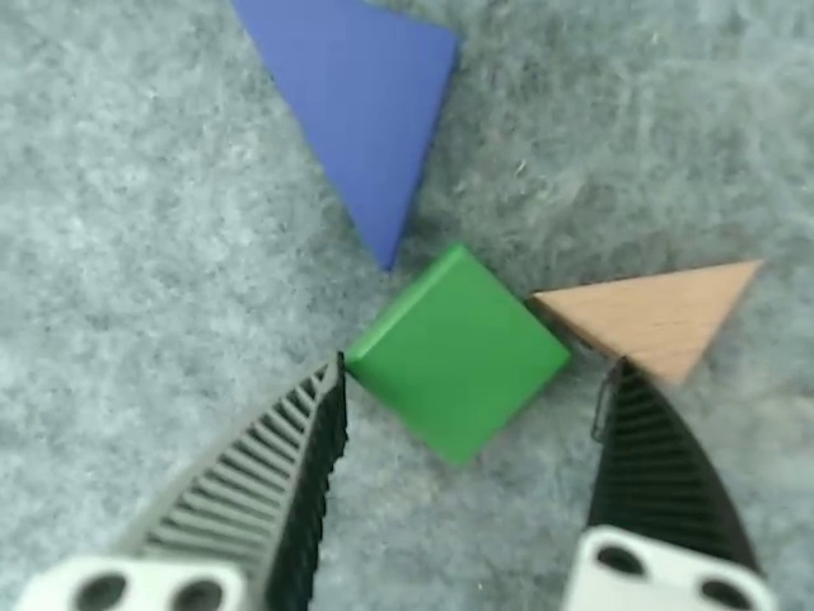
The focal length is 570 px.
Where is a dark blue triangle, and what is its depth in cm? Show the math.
Location: (360, 70)
Edges: (306, 137), (454, 54)
Size in the image = √((454 - 306)² + (137 - 54)²) = 170 px
Physical size ≈ 3.2 cm
Distance from the camera = focal length × physical size / size in the image = 570 × 3.2 / 170 = 10.7 cm
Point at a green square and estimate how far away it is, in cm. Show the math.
Location: (455, 355)
Edges: (397, 299), (511, 414)
Size in the image = √((511 - 397)² + (414 - 299)²) = 162 px
Physical size ≈ 3.5 cm
Distance from the camera = focal length × physical size / size in the image = 570 × 3.5 / 162 = 12.3 cm
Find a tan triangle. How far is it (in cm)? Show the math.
Location: (659, 321)
Edges: (647, 276), (662, 378)
Size in the image = √((662 - 647)² + (378 - 276)²) = 103 px
Physical size ≈ 2.1 cm
Distance from the camera = focal length × physical size / size in the image = 570 × 2.1 / 103 = 11.6 cm
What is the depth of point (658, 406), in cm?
10.5
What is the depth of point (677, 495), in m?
0.087
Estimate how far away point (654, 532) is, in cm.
8.1
